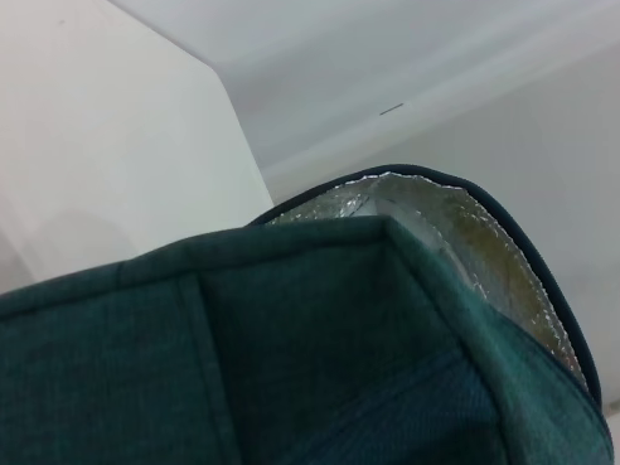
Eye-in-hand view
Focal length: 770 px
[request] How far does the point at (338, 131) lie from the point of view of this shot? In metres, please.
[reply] 1.23 m
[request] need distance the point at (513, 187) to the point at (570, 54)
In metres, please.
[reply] 0.26 m
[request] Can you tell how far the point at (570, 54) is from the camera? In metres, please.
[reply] 1.35 m
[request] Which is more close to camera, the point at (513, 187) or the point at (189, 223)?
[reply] the point at (189, 223)
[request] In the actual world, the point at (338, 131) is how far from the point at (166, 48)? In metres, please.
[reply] 0.58 m
